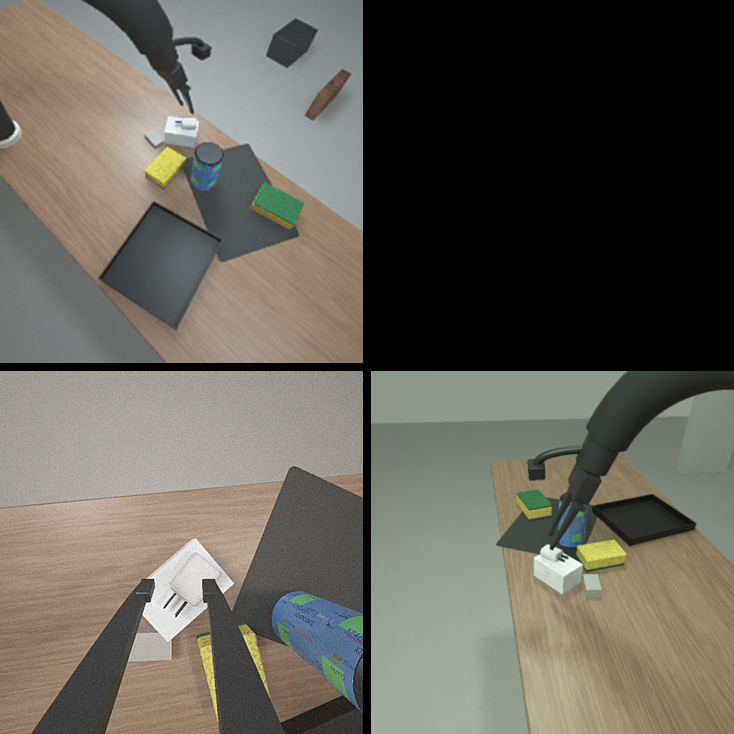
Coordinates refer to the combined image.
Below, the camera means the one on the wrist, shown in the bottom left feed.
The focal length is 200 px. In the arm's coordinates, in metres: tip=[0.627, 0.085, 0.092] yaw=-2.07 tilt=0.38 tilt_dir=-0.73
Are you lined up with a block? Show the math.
Block: pixel (149, 645)
Going straight down, the gripper lands at: (177, 575)
Gap right in the image ≈ -0.029 m
Gap up in the image ≈ -0.084 m
Image right, in the arm's axes = (cos(yaw), sin(yaw)) = (cos(-2.07), sin(-2.07)) = (-0.479, -0.878)
Image up, in the arm's axes = (-sin(yaw), cos(yaw)) = (0.878, -0.479)
Move = gap right · image right + gap up · image up = -0.029 · (-0.479, -0.878) + (-0.084) · (0.878, -0.479) = (-0.060, 0.066) m
Target = tip + move = (0.627, 0.085) + (-0.060, 0.066) = (0.567, 0.151) m
Length of the move = √((-0.060)² + 0.066²) = 0.089 m
Lined up (within 0.02 m)? 0.089 ≥ 0.02, so no
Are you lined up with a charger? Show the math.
Charger: pixel (192, 580)
Going straight down, the gripper lands at: (177, 575)
Gap right in the image ≈ 0.012 m
Gap up in the image ≈ -0.004 m
Image right, in the arm's axes = (cos(yaw), sin(yaw)) = (cos(-2.07), sin(-2.07)) = (-0.479, -0.878)
Image up, in the arm's axes = (-sin(yaw), cos(yaw)) = (0.878, -0.479)
Move = gap right · image right + gap up · image up = 0.012 · (-0.479, -0.878) + (-0.004) · (0.878, -0.479) = (-0.009, -0.009) m
Target = tip + move = (0.627, 0.085) + (-0.009, -0.009) = (0.618, 0.076) m
Length of the move = √((-0.009)² + (-0.009)²) = 0.013 m
Lined up (within 0.02 m)? 0.013 < 0.02, so yes
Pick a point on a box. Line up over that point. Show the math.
Box: pixel (164, 593)
Going straight down, the gripper lands at: (177, 575)
Gap right in the image ≈ -0.011 m
Gap up in the image ≈ -0.019 m
Image right, in the arm's axes = (cos(yaw), sin(yaw)) = (cos(-2.07), sin(-2.07)) = (-0.479, -0.878)
Image up, in the arm's axes = (-sin(yaw), cos(yaw)) = (0.878, -0.479)
Move = gap right · image right + gap up · image up = -0.011 · (-0.479, -0.878) + (-0.019) · (0.878, -0.479) = (-0.011, 0.019) m
Target = tip + move = (0.627, 0.085) + (-0.011, 0.019) = (0.616, 0.104) m
Length of the move = √((-0.011)² + 0.019²) = 0.022 m
Lined up before moving (within 0.02 m)? 0.022 ≥ 0.02, so no
